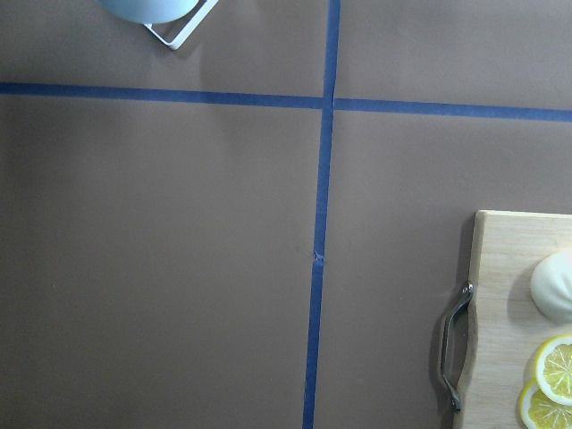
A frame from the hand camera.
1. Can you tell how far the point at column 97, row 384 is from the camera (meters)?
0.388m
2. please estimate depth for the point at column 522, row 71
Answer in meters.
0.350m
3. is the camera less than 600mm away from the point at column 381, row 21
yes
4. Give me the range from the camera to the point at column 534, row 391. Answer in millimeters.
357mm
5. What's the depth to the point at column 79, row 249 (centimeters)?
37.6cm
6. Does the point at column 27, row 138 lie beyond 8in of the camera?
yes
